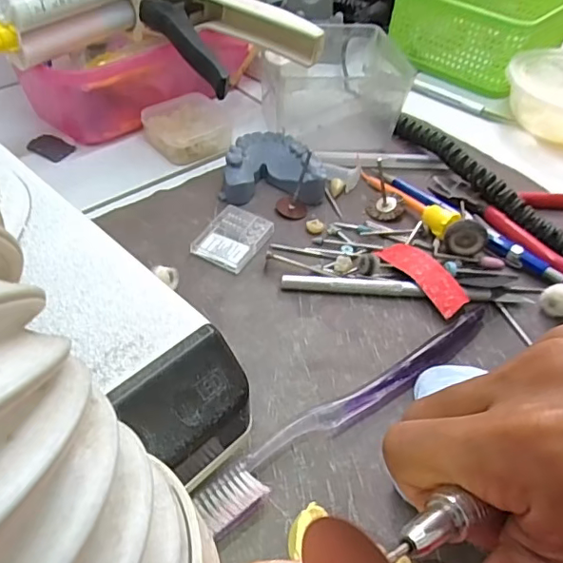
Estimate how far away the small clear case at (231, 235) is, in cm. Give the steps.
Edge pixels: (190, 251), (273, 223)
Physical span across the view ≈ 5.3 cm
Apparent span = √((273 − 190)² + (251 − 223)²) = 88 px
Focal length ≈ 530 px
Depth = focal length × physical span / apparent span = 530 × 5.3 / 88 = 31.9 cm
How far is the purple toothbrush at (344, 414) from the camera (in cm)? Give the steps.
Edge pixels: (202, 518), (480, 307)
Physical span across the view ≈ 16.3 cm
Apparent span = √((480 − 202)² + (518 − 307)²) = 349 px
Depth = focal length × physical span / apparent span = 530 × 16.3 / 349 = 24.8 cm
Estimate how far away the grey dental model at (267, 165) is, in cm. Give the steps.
Edge pixels: (223, 174), (324, 174)
Physical span across the view ≈ 6.8 cm
Apparent span = 324 − 223 = 101 px
Depth = focal length × physical span / apparent span = 530 × 6.8 / 101 = 35.7 cm
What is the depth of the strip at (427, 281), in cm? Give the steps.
Edge pixels: (391, 244), (460, 309)
Physical span across the view ≈ 5.4 cm
Apparent span = √((460 − 391)² + (309 − 244)²) = 95 px
Depth = focal length × physical span / apparent span = 530 × 5.4 / 95 = 30.1 cm
